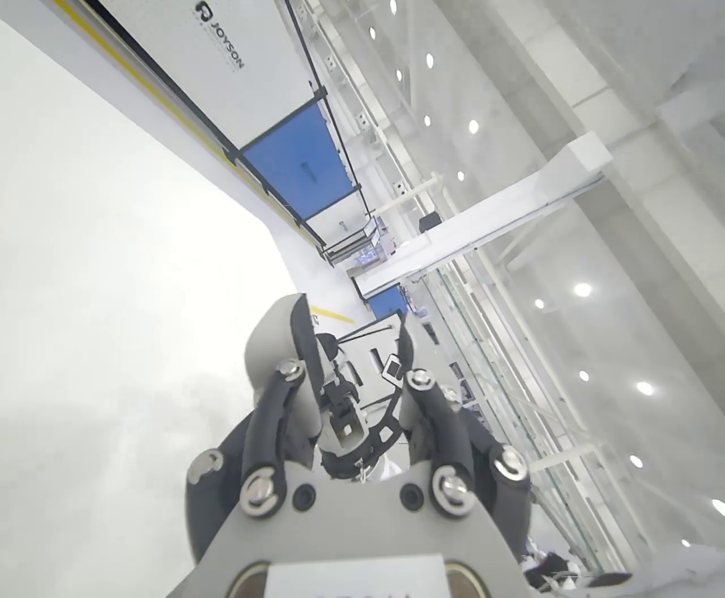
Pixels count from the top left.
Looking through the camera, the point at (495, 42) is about 2758 mm away.
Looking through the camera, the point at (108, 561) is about 153 mm away.
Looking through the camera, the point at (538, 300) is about 3886 mm away.
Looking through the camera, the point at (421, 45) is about 3826 mm away.
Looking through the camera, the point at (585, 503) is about 3908 mm away.
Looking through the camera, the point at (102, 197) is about 280 mm away.
